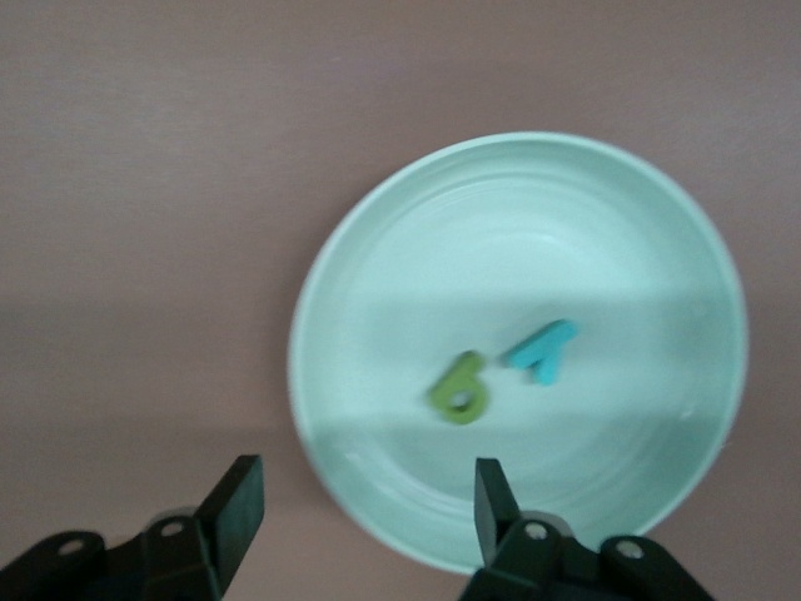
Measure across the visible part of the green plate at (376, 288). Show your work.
True size ≈ 19.8 cm
Edges: (291, 393), (743, 300)
Size in pixels = sqrt((743 - 291)^2 + (393 - 300)^2) = 461 px
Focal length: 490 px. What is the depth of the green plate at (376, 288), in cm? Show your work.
Depth = focal length * true size / size in pixels = 490 * 19.8 / 461 = 21.0 cm
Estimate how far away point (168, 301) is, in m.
0.225
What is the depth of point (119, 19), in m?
0.206
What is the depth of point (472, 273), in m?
0.224
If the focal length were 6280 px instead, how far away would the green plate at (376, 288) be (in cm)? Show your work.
Depth = focal length * true size / size in pixels = 6280 * 19.8 / 461 = 269.7 cm
